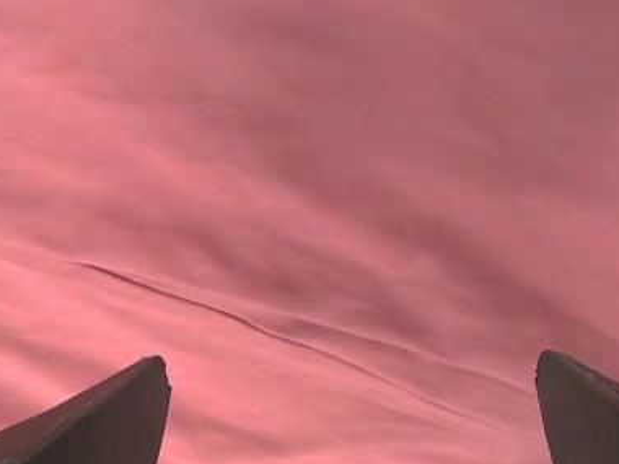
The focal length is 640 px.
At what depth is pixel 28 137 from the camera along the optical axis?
0.223 m

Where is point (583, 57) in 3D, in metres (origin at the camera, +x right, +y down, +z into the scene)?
(0.074, -0.047, 0.169)

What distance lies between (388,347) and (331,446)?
0.184ft

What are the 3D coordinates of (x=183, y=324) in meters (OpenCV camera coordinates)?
(-0.047, 0.035, 0.240)

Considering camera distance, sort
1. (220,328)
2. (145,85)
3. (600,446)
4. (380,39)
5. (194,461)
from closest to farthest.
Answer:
(600,446), (380,39), (145,85), (220,328), (194,461)

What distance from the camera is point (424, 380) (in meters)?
0.224

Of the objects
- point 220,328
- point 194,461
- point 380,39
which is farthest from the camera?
point 194,461

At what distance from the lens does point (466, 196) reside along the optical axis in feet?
0.631

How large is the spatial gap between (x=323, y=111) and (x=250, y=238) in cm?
5.1

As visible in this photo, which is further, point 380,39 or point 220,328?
point 220,328

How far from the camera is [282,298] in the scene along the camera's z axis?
22.4 cm

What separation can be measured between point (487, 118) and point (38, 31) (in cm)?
14.0

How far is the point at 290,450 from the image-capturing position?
255 mm

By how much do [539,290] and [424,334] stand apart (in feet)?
0.137

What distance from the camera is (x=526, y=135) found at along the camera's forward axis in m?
0.181

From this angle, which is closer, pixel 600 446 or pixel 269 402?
pixel 600 446

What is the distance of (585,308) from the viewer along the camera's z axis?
7.74 inches

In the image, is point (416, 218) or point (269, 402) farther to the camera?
point (269, 402)

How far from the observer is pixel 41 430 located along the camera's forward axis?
0.098m

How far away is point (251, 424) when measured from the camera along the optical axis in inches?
9.98

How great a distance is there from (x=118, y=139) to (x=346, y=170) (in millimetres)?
76

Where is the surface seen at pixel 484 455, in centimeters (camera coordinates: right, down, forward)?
(6.7, 8.5, 23.2)

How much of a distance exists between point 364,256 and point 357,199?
0.065ft
